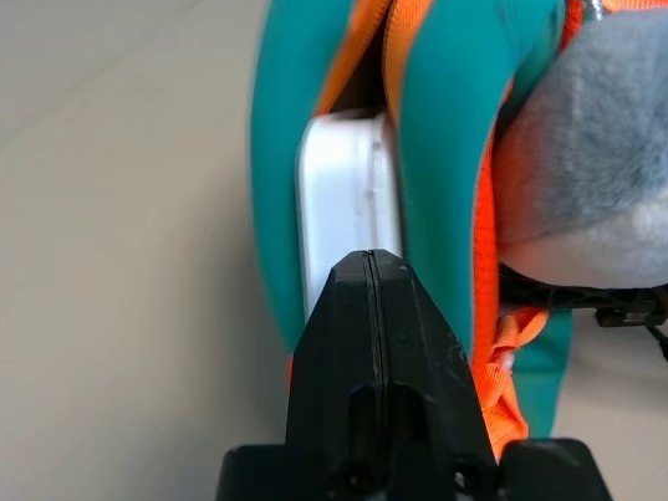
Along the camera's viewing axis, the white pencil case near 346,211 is 13.7 cm out.
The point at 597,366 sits 33.7 cm from the camera.
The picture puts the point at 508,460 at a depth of 6.3 cm.
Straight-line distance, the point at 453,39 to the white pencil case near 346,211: 5.1 cm.
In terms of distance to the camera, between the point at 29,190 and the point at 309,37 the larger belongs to the point at 29,190.
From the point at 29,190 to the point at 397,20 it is 33.8 cm.
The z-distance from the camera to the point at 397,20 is 12.4 cm.
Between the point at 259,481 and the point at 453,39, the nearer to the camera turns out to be the point at 259,481.
